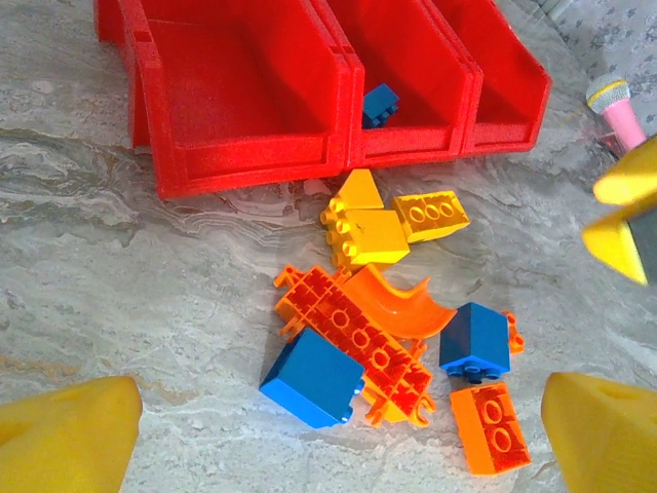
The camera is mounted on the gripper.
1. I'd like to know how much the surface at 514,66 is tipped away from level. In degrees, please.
87 deg
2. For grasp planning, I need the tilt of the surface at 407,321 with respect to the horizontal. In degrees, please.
20 deg
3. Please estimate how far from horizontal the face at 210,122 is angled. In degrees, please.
1 deg
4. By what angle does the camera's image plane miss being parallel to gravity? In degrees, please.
53 deg
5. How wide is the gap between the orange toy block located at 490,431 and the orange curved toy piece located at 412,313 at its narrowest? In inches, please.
1.4 inches
